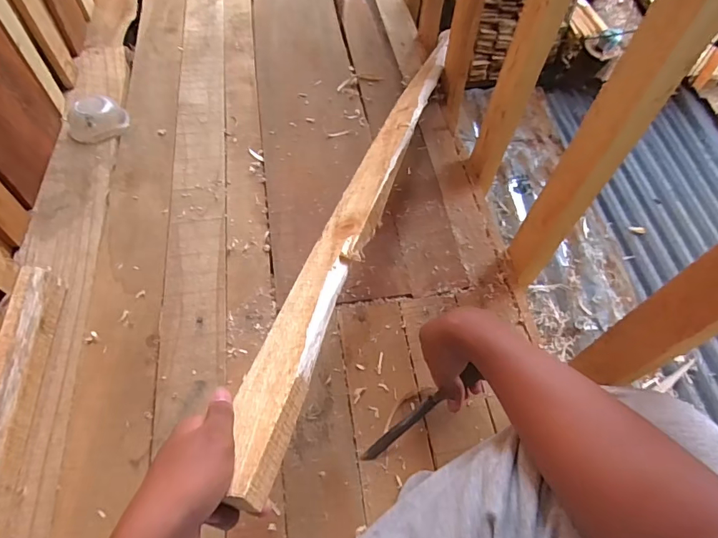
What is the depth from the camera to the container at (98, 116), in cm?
79.2
